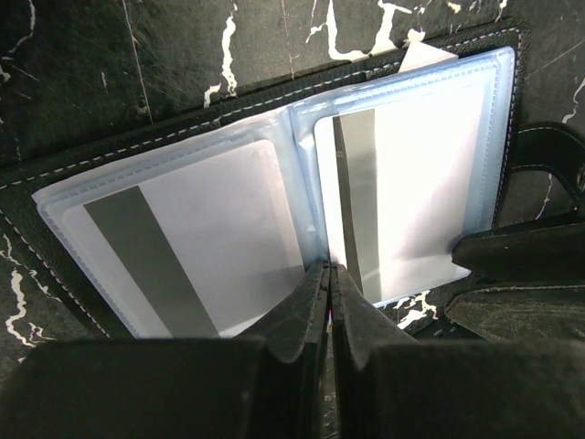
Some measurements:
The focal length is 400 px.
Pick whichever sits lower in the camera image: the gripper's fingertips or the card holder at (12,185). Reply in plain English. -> The gripper's fingertips are lower in the camera image.
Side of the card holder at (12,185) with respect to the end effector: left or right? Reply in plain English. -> For the card holder, it's left.
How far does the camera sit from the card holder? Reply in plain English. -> Roughly 3.8 in.
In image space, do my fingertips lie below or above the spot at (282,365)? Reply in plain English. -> The fingertips appear above the spot at (282,365) in the image.
